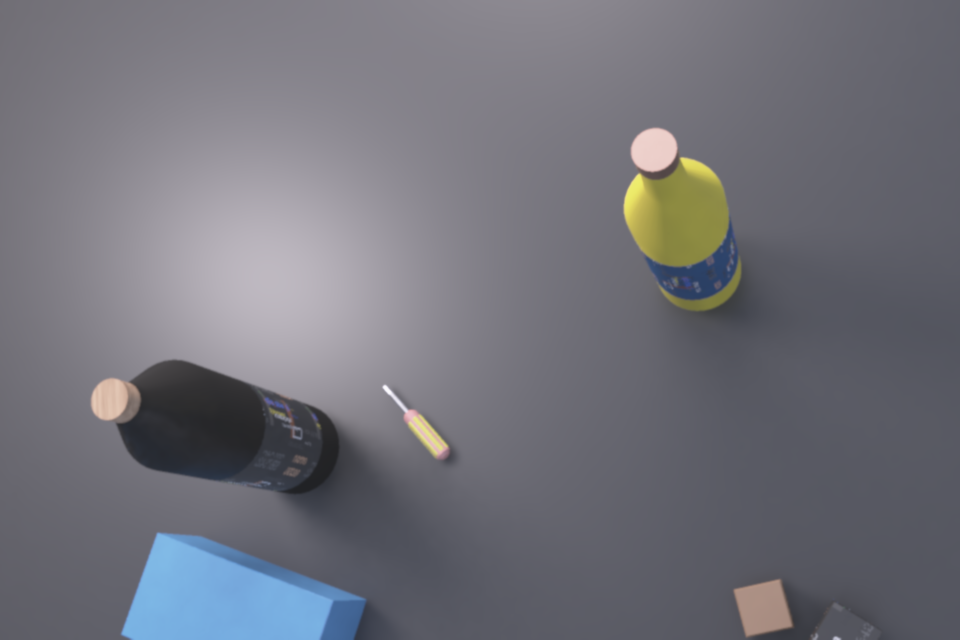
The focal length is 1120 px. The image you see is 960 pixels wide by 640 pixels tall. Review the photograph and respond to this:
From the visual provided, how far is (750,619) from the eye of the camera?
901mm

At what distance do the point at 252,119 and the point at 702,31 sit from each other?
18.72 inches

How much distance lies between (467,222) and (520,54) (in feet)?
0.590

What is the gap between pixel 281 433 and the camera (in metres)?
0.960

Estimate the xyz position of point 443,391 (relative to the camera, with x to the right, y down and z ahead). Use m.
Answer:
(-0.035, 0.068, 1.060)

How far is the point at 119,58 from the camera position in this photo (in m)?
1.258

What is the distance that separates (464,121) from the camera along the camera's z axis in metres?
1.117

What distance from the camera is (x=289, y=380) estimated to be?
1.108m

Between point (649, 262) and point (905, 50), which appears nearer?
point (649, 262)

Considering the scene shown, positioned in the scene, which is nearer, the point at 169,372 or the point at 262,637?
the point at 169,372

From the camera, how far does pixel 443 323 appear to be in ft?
3.527

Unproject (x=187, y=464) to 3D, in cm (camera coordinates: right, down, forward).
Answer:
(-22.5, 11.1, 85.7)

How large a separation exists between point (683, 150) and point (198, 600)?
1.985 ft

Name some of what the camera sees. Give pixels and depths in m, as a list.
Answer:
- cube [764,608]: 0.900 m
- bottle [219,428]: 0.862 m

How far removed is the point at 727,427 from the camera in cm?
97.8

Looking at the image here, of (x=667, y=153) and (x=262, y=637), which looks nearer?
(x=667, y=153)

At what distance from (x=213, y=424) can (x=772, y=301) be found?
0.493 meters

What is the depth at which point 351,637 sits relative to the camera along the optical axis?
1.024 m
